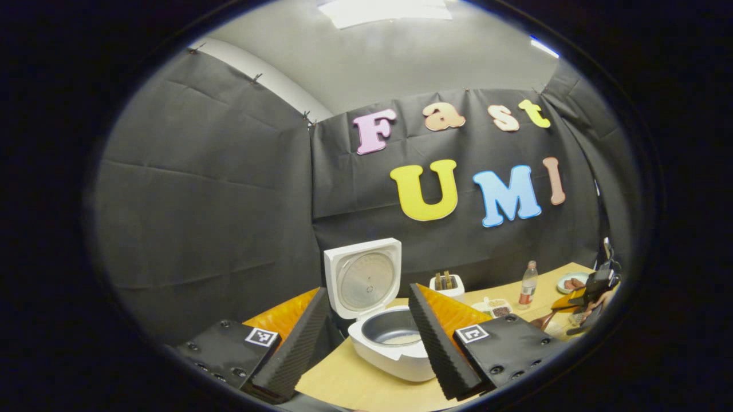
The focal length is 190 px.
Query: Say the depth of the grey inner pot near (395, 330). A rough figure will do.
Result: 50 centimetres from the camera.
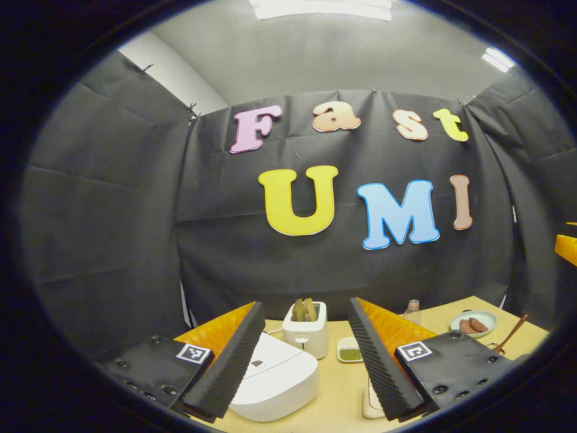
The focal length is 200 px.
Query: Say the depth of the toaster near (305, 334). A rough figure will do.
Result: 47 centimetres from the camera.
